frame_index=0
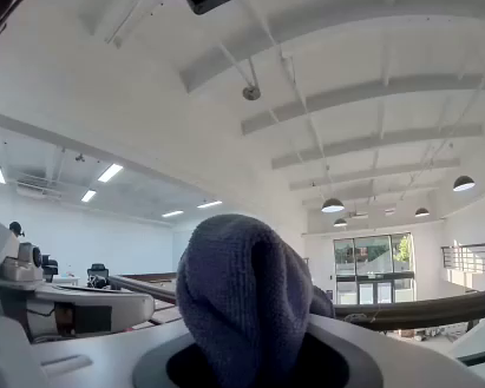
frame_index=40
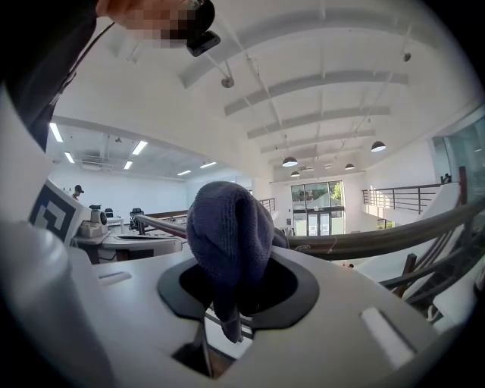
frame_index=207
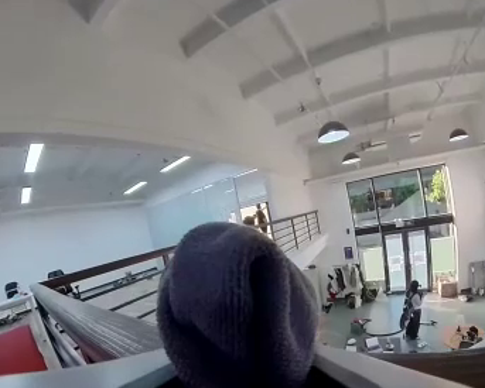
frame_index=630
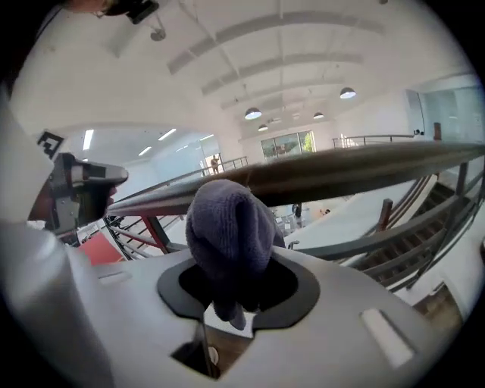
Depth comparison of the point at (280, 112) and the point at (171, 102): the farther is the point at (280, 112).
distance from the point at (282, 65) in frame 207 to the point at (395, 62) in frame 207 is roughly 2.08m
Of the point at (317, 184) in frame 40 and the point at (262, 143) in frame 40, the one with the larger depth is the point at (317, 184) in frame 40.
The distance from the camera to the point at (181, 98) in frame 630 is 2.25m.
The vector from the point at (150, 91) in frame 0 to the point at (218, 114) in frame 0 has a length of 1.27m.
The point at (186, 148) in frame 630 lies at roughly 5.20m from the camera.
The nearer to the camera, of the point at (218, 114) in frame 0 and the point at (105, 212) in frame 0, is the point at (218, 114) in frame 0.
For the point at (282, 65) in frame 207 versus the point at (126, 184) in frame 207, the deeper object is the point at (126, 184) in frame 207.
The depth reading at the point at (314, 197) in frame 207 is 7.01m.
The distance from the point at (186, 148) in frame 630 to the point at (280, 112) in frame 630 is 5.26m.
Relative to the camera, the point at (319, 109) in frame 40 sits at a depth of 2.65m.
